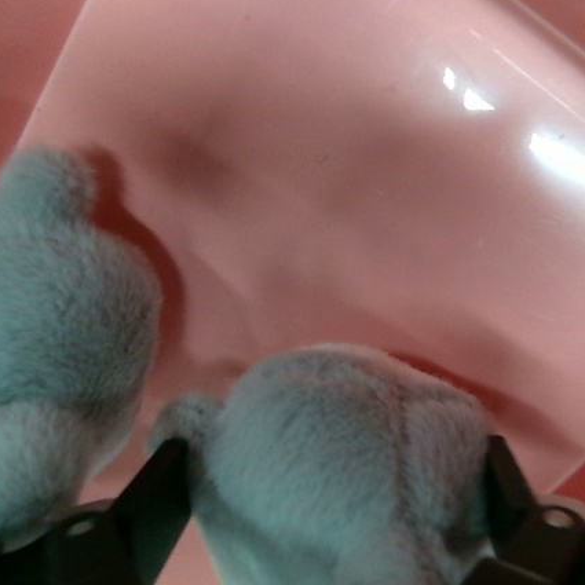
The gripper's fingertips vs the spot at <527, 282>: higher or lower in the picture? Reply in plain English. In the picture, the gripper's fingertips appear lower than the spot at <527, 282>.
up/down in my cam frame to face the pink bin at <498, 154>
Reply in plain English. The answer is up.
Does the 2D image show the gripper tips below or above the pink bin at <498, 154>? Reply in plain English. The gripper tips appear below the pink bin at <498, 154> in the 2D image.
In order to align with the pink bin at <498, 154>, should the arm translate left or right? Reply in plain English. I'd say right.
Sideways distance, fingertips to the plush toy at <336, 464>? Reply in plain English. Looks like 3 mm to the right.
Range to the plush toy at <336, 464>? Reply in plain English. Depth: 116 mm.
